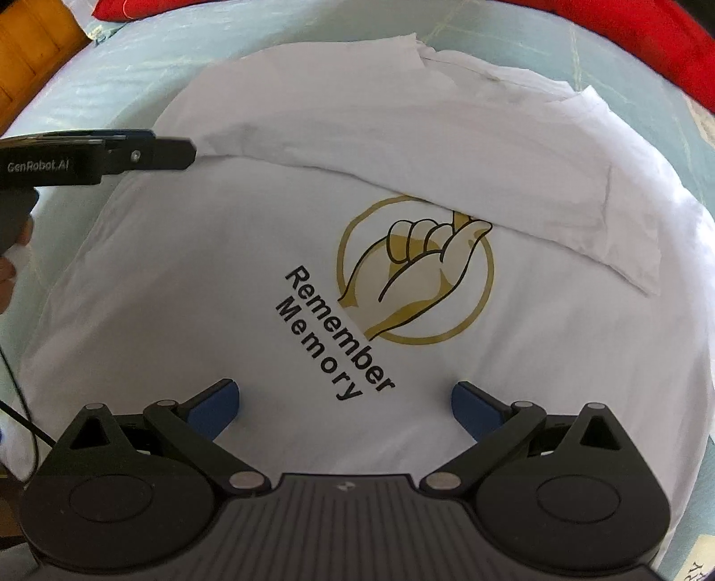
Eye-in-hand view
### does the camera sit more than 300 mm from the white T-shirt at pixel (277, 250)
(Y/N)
N

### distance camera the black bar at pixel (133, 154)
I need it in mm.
about 117 mm

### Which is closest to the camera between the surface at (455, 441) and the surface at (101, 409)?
the surface at (101, 409)

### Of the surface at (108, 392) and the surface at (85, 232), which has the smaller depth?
the surface at (108, 392)

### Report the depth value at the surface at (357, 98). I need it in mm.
about 209 mm

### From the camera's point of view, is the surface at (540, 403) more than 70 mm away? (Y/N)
Y

